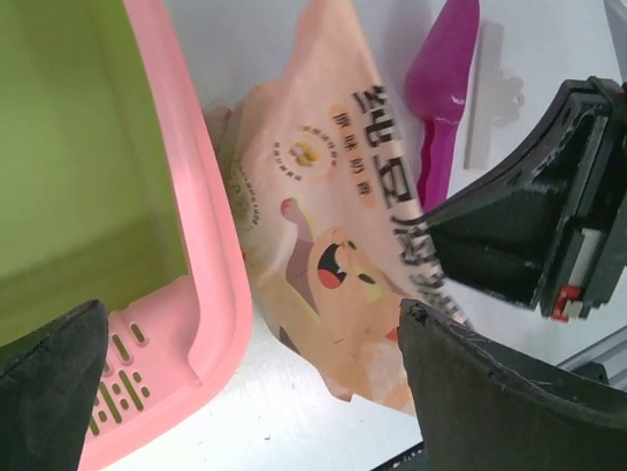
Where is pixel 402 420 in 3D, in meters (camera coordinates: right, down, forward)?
(0.079, 0.169, 0.455)

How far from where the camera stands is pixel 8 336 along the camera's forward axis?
12.51 inches

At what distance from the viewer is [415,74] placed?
43.4 cm

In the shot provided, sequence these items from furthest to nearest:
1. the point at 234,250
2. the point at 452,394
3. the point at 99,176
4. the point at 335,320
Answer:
the point at 99,176
the point at 335,320
the point at 234,250
the point at 452,394

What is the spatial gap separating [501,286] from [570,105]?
9.0cm

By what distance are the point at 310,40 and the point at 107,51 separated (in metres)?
0.195

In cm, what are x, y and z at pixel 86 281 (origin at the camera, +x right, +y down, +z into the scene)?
(-16.5, 3.3, 34.2)

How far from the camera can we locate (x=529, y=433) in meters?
0.081

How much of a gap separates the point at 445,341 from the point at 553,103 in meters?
0.182

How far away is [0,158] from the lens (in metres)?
0.320

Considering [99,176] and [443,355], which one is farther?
[99,176]

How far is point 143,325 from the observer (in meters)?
0.277

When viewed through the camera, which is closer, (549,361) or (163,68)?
(163,68)

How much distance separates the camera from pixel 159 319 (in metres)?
0.279

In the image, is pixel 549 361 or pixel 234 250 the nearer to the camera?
pixel 234 250

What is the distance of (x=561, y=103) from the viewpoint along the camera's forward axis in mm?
241

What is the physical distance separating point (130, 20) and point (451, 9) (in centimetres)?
29.0

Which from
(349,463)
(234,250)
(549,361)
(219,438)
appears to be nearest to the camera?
(234,250)

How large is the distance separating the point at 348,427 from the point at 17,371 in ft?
1.255

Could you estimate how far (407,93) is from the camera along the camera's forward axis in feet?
1.454

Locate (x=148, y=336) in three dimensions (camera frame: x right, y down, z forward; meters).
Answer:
(-0.095, 0.059, 0.275)

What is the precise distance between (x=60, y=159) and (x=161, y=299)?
0.463 feet

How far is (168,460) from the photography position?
0.363 metres
